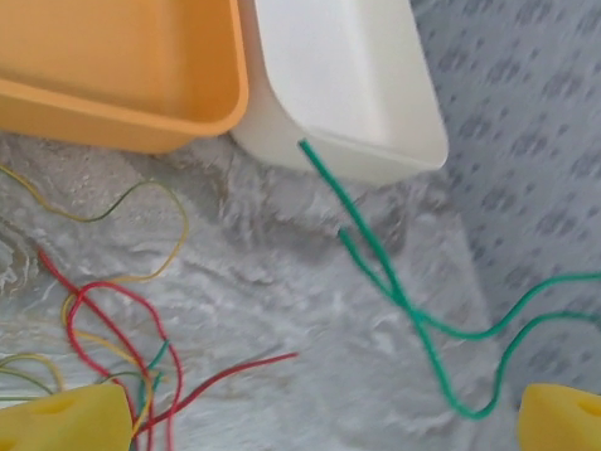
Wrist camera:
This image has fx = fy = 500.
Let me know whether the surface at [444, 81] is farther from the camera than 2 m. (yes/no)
no
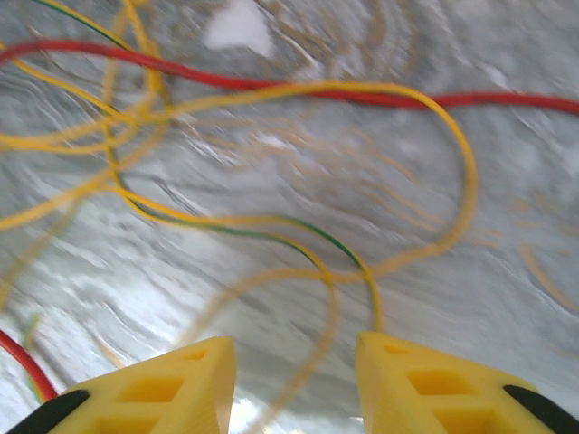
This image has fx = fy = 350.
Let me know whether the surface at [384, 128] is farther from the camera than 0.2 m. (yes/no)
no
